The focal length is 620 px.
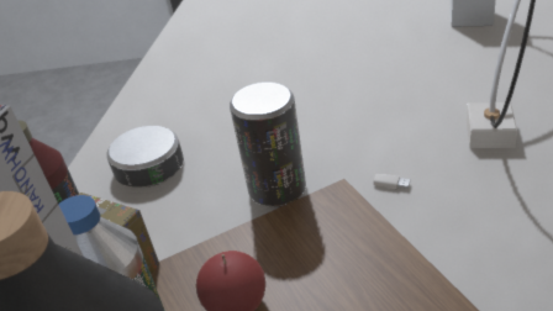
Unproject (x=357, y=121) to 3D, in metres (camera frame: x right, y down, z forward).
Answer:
(0.105, -0.043, 0.799)

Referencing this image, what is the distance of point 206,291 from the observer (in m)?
0.540

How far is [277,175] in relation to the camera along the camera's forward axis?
2.146 feet

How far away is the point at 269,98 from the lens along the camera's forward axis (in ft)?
2.075

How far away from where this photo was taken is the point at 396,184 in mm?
678

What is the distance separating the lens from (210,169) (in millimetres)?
758

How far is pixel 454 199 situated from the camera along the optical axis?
658mm

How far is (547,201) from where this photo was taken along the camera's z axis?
0.635 m

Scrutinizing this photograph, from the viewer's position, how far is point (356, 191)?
68.6cm

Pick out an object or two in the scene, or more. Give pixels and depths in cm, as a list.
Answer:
- can (145, 156): 73.7 cm
- USB stick (390, 182): 68.1 cm
